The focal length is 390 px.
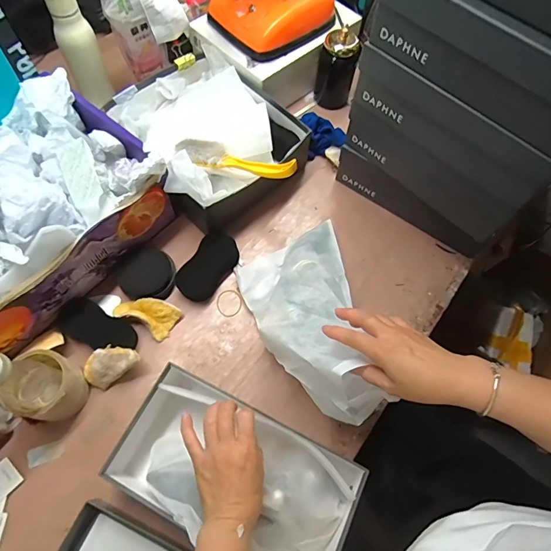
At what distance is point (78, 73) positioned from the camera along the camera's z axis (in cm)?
73.6

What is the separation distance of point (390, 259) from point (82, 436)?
1.868 ft

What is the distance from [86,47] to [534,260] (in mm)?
1214

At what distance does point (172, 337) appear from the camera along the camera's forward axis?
2.099 feet

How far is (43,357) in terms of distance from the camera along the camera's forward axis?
1.791ft

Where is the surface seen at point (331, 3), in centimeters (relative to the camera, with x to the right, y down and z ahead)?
(11.0, -53.3, 77.1)

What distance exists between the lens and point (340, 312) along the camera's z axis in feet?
1.592

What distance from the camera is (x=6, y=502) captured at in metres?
0.536

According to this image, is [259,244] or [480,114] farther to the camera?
[259,244]

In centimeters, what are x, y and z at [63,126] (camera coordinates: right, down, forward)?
(-33.9, -23.8, 62.9)

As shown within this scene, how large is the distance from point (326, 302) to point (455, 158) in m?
0.265

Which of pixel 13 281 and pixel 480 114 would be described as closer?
pixel 480 114

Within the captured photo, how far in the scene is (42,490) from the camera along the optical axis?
1.788ft

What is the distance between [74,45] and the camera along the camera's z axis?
70.1 centimetres

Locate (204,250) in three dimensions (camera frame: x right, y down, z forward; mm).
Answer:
(-125, -45, 689)

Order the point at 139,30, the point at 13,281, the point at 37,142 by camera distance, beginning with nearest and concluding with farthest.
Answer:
1. the point at 13,281
2. the point at 37,142
3. the point at 139,30

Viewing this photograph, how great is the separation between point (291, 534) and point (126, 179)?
1.761 ft

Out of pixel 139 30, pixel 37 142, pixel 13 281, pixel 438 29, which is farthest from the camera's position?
pixel 139 30

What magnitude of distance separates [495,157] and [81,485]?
0.705 metres

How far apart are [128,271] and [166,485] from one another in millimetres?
334

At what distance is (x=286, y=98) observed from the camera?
2.886 ft

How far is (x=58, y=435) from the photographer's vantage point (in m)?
0.575

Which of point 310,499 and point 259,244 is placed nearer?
point 310,499
